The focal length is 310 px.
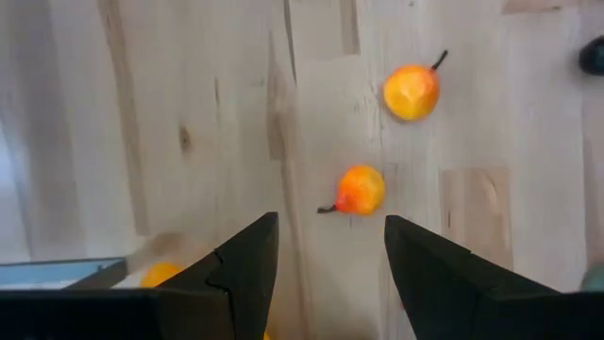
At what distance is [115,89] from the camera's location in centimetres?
21.7

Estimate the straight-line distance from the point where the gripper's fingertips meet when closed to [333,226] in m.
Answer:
0.099

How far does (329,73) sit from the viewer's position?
7.86 inches

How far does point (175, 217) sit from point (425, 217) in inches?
6.83

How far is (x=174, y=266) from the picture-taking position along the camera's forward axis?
0.658 feet

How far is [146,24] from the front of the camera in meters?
0.211

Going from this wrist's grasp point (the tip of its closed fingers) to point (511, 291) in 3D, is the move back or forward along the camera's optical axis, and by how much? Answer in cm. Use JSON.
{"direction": "back", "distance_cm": 5.3}

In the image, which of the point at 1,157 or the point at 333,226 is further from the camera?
the point at 1,157

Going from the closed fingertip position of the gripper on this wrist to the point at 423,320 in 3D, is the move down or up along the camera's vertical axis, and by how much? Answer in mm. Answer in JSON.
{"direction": "down", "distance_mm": 20}

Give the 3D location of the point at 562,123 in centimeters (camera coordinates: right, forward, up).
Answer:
(15.8, 18.6, 3.0)

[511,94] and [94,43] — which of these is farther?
[94,43]

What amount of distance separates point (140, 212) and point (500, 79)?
259mm

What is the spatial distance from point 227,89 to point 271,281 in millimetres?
152

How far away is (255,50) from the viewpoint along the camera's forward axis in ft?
0.669

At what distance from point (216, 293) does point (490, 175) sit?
0.193m

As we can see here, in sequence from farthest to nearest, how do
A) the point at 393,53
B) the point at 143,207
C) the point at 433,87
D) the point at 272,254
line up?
the point at 143,207 > the point at 393,53 > the point at 433,87 > the point at 272,254

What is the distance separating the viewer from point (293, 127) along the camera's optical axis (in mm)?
205

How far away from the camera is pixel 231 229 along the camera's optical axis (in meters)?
0.215

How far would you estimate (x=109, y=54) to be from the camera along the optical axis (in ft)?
0.708

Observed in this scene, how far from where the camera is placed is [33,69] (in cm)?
22.3

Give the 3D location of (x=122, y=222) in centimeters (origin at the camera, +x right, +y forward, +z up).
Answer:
(-13.5, 22.4, -3.7)

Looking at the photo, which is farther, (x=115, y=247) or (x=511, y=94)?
(x=115, y=247)

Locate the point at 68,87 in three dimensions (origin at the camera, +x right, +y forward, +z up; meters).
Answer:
(-0.173, 0.221, 0.063)

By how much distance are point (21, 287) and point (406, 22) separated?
343 millimetres

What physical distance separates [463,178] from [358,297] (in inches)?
4.16

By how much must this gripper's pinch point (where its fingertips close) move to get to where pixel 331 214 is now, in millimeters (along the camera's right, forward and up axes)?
(8, 97, -9)

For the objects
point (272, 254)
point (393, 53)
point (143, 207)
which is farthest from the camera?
point (143, 207)
